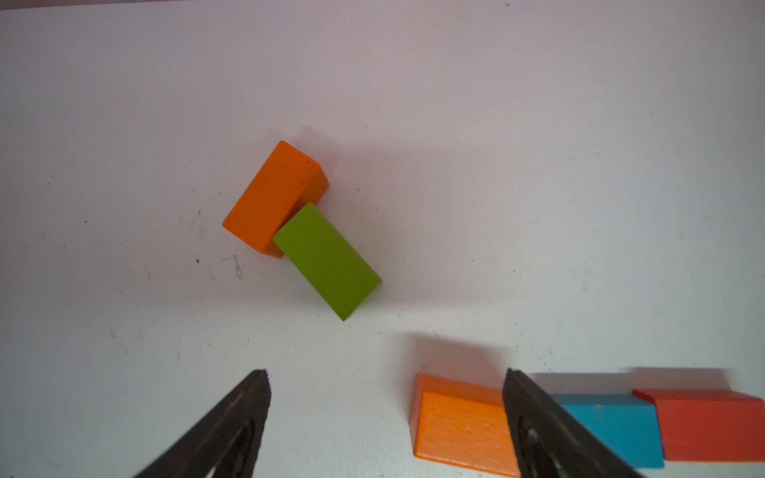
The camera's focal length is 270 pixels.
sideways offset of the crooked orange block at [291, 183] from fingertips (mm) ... 55 left
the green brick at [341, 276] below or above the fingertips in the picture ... above
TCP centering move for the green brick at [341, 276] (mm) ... 23 left, then 3 up
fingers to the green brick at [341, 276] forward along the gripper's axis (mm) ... 60
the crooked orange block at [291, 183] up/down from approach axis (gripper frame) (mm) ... 42 up
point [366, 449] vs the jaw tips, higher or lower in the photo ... lower
